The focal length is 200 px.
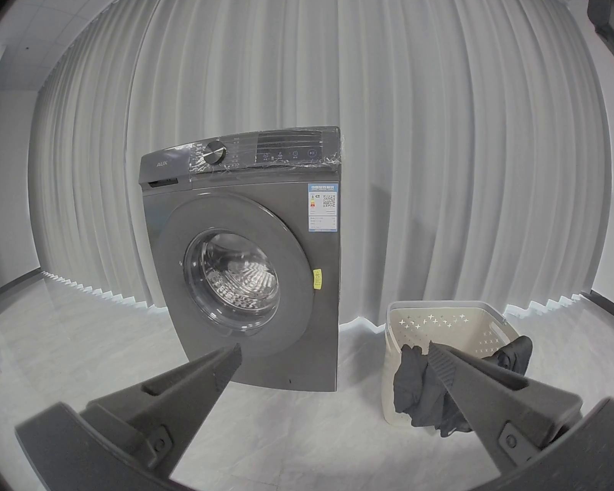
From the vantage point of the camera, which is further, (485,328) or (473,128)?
(473,128)

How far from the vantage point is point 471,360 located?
60 mm

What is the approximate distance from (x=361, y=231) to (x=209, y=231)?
2.149 feet

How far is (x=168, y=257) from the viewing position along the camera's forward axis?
548mm

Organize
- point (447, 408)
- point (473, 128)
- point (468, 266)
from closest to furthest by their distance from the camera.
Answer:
point (447, 408) < point (473, 128) < point (468, 266)

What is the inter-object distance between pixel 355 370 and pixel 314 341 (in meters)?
0.34

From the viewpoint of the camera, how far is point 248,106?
0.82 meters

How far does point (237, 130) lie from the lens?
0.91 metres

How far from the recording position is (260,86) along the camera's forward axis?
0.78m

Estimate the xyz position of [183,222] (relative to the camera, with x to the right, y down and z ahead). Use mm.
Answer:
(-335, -62, 498)

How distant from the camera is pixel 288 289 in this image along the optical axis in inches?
19.14

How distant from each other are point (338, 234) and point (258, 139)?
0.29 m

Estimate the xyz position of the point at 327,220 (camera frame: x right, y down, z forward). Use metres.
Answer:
(0.047, -0.057, 0.457)

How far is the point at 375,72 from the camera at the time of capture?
2.241ft

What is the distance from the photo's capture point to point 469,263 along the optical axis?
0.80 m

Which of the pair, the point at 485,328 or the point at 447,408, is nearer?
the point at 447,408

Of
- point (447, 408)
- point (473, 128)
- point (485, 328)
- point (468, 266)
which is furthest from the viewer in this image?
point (468, 266)

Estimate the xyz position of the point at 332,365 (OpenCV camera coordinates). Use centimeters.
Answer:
(7.5, 38.9, 58.0)

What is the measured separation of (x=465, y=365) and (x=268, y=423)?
741mm

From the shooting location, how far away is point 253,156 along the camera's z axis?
43.4 centimetres

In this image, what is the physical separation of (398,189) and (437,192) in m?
0.18

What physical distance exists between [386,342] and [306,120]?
0.91 metres

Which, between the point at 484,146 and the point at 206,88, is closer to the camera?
the point at 484,146
